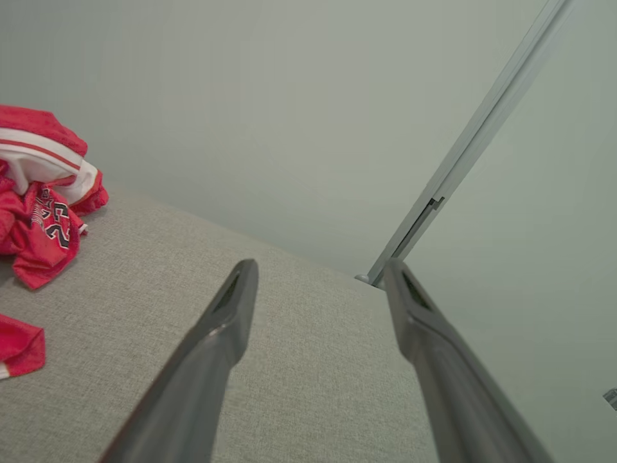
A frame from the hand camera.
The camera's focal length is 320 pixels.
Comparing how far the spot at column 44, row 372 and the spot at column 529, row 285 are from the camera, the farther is the spot at column 529, row 285.
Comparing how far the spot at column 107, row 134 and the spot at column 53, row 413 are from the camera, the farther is the spot at column 107, row 134.
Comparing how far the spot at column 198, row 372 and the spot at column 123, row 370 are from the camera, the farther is the spot at column 123, row 370.
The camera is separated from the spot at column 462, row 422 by 5.6cm.
